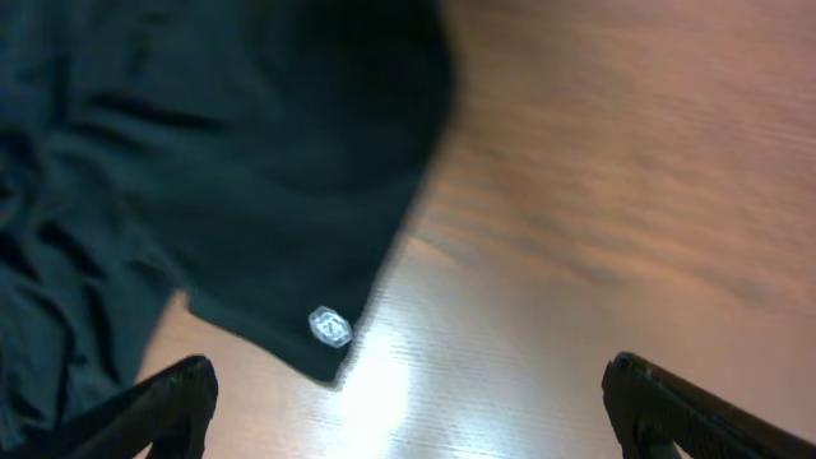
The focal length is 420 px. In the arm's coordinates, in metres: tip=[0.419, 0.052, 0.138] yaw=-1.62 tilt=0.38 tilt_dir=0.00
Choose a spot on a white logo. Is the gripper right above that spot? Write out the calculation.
White logo: at (329, 325)
Spot straight below the gripper: (413, 268)
Error right in the picture ≈ -0.048 m
Error up in the picture ≈ -0.034 m
Picture right, in the arm's axes = (cos(yaw), sin(yaw)) = (cos(-1.62), sin(-1.62)) = (-0.049, -0.999)
Picture up, in the arm's axes = (-sin(yaw), cos(yaw)) = (0.999, -0.049)
Move = error right * picture right + error up * picture up = -0.048 * (-0.049, -0.999) + (-0.034) * (0.999, -0.049) = (-0.032, 0.050) m
New position = tip + move = (0.419, 0.052) + (-0.032, 0.050) = (0.387, 0.102) m
Distance to move = sqrt((-0.032)^2 + 0.050^2) = 0.059 m
Lined up (within 0.02 m)? 0.059 >= 0.02, so no
